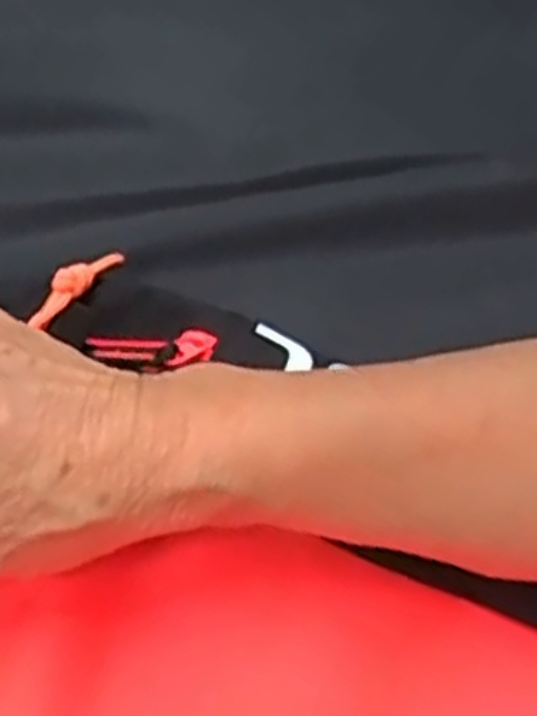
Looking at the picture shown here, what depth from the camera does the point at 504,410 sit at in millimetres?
294

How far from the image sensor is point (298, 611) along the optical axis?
1.056ft

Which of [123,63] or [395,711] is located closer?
[395,711]

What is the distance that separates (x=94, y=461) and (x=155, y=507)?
0.02 meters

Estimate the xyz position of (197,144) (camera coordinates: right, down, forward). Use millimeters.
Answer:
(-30, -88, 422)

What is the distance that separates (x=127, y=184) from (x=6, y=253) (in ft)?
0.18

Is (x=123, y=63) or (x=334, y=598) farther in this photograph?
(x=123, y=63)

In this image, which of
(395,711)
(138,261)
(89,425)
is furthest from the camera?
(138,261)

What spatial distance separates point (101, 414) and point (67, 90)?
0.670 ft

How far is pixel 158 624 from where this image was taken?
31.9cm

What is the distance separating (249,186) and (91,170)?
2.57 inches

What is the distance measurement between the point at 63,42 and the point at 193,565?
0.806 ft

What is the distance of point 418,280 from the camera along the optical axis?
0.40 meters

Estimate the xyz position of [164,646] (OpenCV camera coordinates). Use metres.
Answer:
(-0.032, 0.088, 0.319)

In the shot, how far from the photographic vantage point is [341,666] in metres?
0.32

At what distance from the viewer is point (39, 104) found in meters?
0.43

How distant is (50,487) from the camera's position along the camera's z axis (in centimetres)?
26.8

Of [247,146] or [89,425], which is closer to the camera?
[89,425]

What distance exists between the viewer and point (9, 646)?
12.27 inches

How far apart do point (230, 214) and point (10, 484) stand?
169 millimetres

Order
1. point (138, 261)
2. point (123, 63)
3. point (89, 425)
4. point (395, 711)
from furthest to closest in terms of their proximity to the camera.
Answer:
1. point (123, 63)
2. point (138, 261)
3. point (395, 711)
4. point (89, 425)

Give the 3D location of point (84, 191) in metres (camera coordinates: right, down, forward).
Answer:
(-0.074, -0.067, 0.410)

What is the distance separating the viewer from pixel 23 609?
1.031ft
